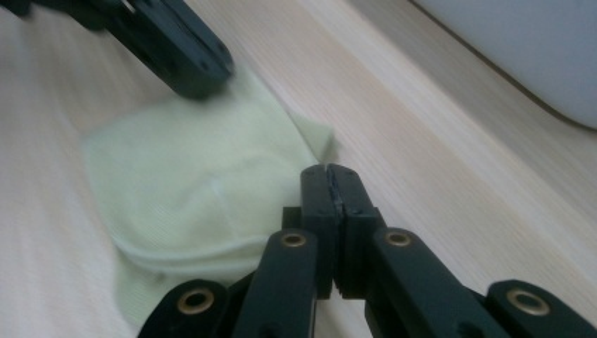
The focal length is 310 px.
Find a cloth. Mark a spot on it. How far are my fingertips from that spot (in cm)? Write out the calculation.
Where the fingertips would meet: at (322, 186), depth ≈ 11.2 cm
Cloth: at (190, 175), depth ≈ 13.1 cm
Forward = object depth − fingertip depth = 13.1 − 11.2 = 1.9 cm
Right of the fingertips ≈ -5.5 cm
Down from the fingertips ≈ -0.4 cm
Distance = √(forward² + right² + down²) = √(1.9² + (-5.5)² + (-0.4)²) = 5.8 cm
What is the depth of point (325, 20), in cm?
17.8
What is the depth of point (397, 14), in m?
0.18
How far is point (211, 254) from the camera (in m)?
0.10
